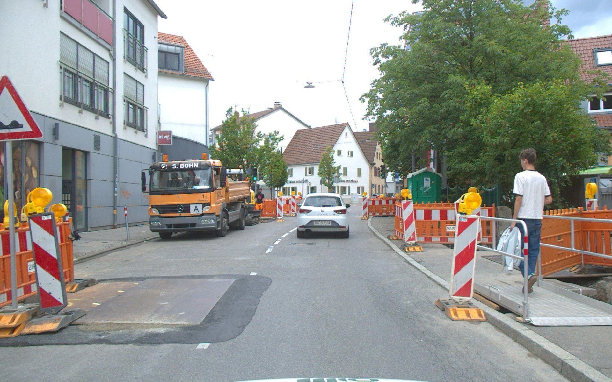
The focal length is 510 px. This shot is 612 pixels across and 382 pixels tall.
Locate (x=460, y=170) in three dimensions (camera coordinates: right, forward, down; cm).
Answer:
(457, 1575, -52)

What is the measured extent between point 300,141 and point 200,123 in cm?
3657

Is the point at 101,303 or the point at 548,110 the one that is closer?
the point at 101,303

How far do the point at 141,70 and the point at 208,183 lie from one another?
9414mm

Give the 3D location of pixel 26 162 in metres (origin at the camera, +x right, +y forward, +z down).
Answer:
(-8.26, 14.96, -0.70)

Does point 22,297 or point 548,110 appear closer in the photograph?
point 22,297

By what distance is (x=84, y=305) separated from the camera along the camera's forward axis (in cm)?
609

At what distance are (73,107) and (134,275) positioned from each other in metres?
10.1

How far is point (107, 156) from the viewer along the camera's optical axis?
20335 mm

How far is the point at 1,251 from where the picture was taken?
6480mm

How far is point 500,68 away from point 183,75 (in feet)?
92.5

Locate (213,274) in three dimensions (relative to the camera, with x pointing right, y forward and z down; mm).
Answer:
(-1787, 9398, 1517)

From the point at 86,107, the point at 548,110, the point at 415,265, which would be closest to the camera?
the point at 415,265

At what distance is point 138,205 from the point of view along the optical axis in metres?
23.6

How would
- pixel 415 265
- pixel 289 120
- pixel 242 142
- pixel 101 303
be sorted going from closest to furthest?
pixel 101 303 → pixel 415 265 → pixel 242 142 → pixel 289 120

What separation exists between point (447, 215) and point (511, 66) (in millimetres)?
5704

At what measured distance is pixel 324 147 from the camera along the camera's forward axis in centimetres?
7140

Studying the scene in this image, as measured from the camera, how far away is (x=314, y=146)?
73340mm

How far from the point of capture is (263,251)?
13139mm

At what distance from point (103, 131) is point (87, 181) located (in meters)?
2.25

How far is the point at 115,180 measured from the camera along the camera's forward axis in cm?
2103

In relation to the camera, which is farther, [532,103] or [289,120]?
[289,120]

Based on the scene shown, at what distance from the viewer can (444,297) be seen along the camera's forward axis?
24.5 feet
